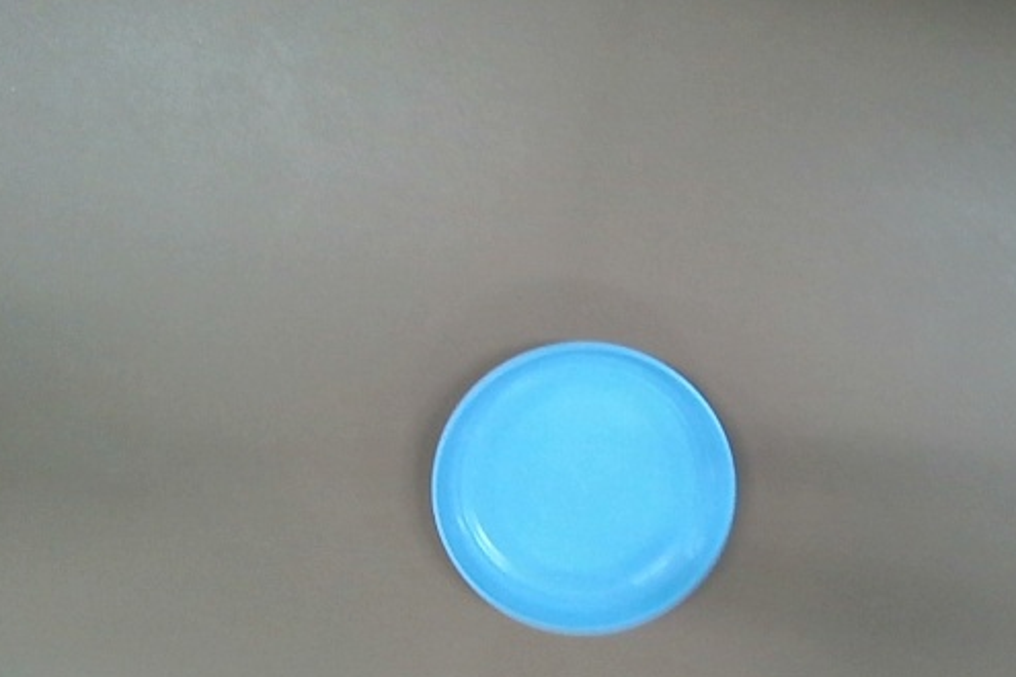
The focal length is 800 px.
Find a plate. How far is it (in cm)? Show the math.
Pixel: (583, 476)
Endpoints: (478, 383), (689, 593)
Span in the image = √((689 - 478)² + (593 - 383)²) = 298 px
True span ≈ 19.8 cm
Distance from the camera = focal length · true span / span in the image = 800 · 19.8 / 298 = 53.2 cm
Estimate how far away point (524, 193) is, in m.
0.499
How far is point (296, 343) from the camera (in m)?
0.520
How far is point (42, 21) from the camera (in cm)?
47.7
